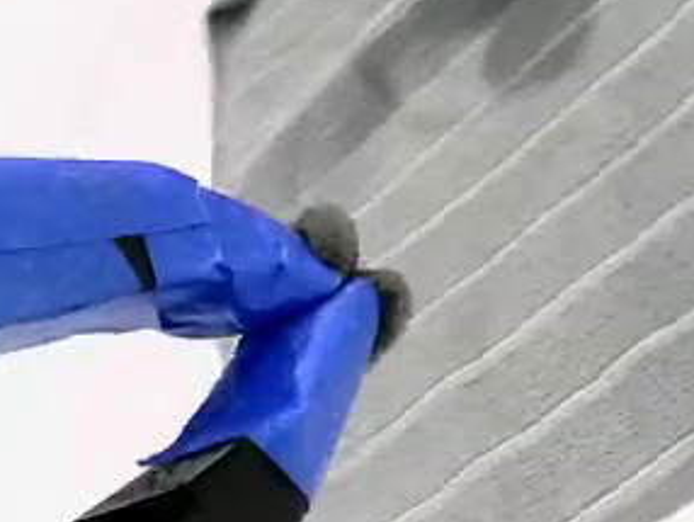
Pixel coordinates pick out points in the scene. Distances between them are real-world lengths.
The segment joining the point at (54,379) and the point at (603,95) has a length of 20.3 cm.
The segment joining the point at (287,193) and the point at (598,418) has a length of 13.0 cm.
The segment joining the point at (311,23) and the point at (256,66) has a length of 2.5 cm.
